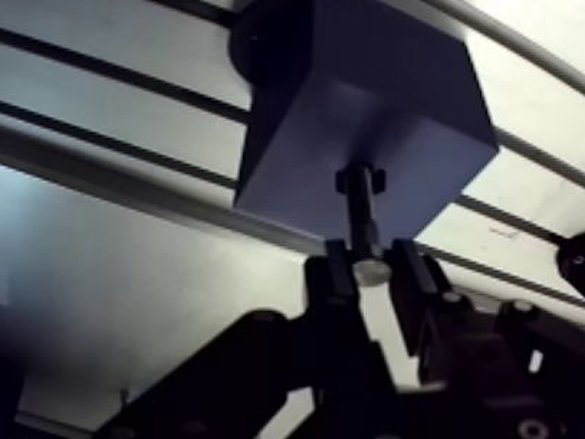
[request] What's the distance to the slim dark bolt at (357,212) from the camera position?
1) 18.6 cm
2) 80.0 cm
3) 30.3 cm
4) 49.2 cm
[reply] 1
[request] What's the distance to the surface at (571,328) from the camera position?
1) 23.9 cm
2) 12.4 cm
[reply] 2
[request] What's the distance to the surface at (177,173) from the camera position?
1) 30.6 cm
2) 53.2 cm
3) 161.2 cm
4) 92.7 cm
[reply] 1
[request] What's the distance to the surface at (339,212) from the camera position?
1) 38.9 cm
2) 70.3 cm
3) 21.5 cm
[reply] 3
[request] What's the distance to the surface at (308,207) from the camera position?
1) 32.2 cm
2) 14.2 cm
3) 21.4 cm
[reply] 3
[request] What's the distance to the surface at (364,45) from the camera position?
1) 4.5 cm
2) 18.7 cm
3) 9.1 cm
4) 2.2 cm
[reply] 2
